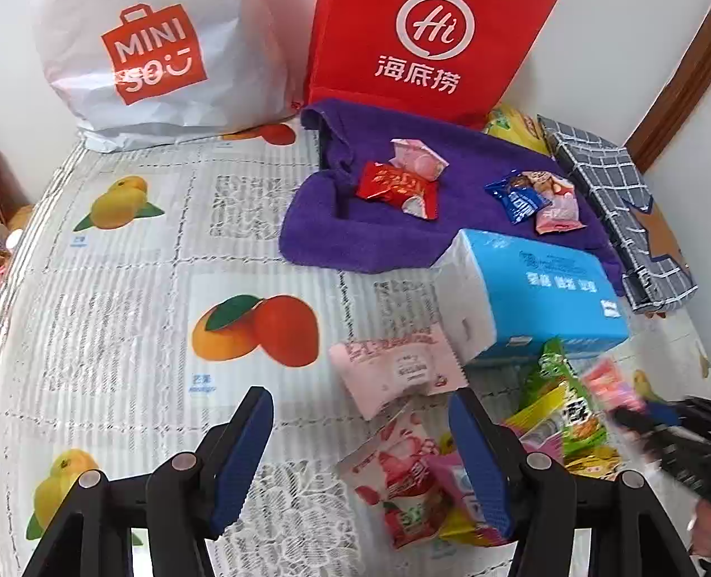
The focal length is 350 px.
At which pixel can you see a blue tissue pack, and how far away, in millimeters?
(529, 298), 203 millimeters

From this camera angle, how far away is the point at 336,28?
0.898ft

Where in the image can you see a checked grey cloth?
[618, 208]

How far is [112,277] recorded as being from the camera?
20.8 centimetres

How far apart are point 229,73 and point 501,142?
0.334m

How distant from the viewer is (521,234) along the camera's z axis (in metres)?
0.331

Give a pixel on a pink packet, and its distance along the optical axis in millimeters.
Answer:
(395, 370), 199 millimeters

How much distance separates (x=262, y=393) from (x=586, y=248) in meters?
0.393

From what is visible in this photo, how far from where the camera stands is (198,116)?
288mm

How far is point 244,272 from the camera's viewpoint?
23.6 cm

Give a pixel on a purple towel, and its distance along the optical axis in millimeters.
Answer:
[367,235], 236 millimeters

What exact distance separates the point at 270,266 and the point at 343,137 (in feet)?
0.549

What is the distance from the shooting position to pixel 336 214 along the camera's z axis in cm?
24.6

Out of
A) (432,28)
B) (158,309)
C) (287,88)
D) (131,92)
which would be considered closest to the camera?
(158,309)

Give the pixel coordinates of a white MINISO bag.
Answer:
(154, 40)

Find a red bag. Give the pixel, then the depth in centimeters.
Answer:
(423, 29), 27.8 centimeters

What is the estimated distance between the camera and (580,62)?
1.295 feet

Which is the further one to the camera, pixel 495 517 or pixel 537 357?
pixel 537 357

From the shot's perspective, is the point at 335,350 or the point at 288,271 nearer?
the point at 335,350

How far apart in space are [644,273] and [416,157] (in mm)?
310

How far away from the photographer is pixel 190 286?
220 millimetres

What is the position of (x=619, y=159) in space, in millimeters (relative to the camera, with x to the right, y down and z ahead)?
(470, -240, 451)

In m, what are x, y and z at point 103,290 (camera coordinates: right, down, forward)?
(-0.183, -0.001, 0.201)
